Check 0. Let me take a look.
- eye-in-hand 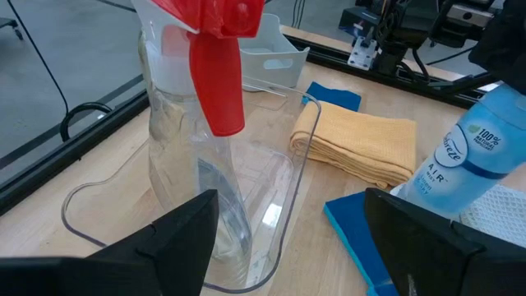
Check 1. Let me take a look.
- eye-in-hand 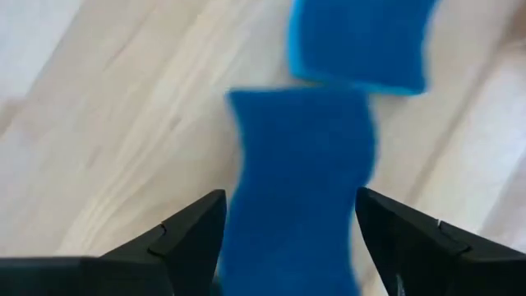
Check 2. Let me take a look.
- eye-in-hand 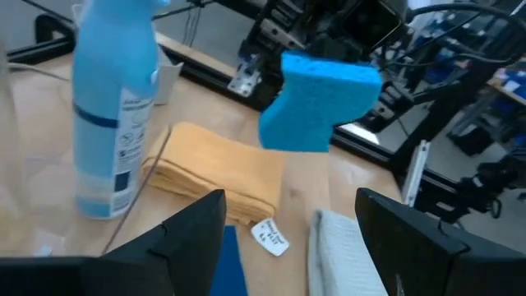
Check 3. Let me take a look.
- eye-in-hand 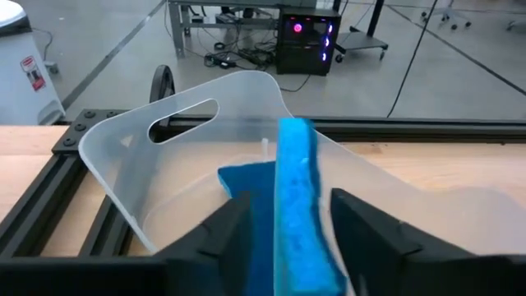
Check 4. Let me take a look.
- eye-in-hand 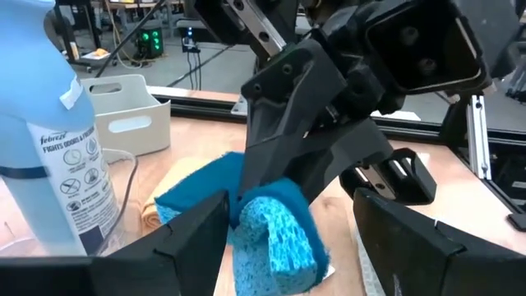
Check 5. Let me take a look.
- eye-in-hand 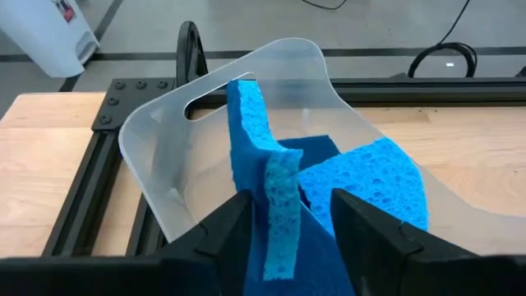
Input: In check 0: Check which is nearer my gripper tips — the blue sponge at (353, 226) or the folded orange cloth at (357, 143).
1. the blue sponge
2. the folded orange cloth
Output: 1.
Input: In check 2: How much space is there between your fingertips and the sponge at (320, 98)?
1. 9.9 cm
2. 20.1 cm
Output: 1.
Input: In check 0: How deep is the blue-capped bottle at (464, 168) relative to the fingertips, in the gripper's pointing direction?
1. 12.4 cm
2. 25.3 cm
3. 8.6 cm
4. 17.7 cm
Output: 1.
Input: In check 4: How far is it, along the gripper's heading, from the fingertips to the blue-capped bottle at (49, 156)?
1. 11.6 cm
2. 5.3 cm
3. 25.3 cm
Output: 2.
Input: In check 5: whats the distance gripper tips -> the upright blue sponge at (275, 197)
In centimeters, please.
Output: 1.2 cm.
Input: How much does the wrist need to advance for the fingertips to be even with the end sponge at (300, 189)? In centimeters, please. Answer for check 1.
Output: 1.7 cm.
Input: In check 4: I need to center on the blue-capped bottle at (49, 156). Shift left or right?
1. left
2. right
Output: 1.
